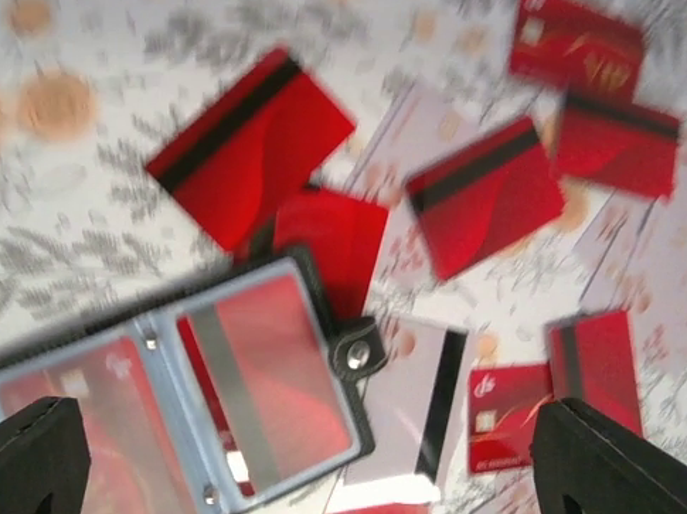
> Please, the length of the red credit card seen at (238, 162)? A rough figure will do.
8 cm
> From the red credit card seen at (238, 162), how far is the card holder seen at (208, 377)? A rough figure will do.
9 cm
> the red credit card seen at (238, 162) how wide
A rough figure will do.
5 cm
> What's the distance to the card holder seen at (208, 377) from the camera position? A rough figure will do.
26 cm
